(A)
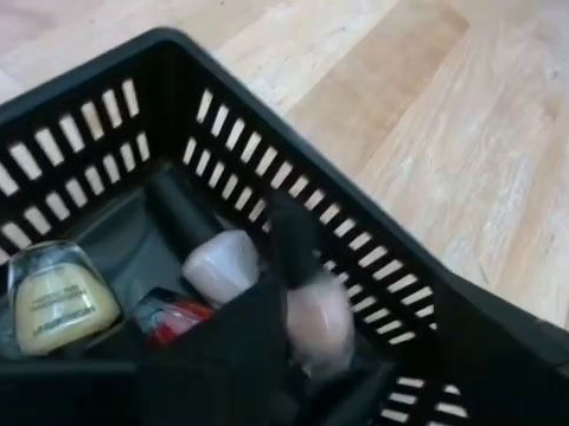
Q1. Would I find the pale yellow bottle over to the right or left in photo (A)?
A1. left

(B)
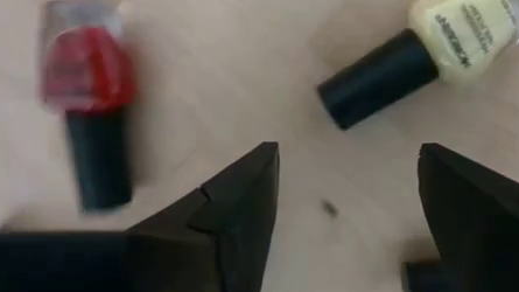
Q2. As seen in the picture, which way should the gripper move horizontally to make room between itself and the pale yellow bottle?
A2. left

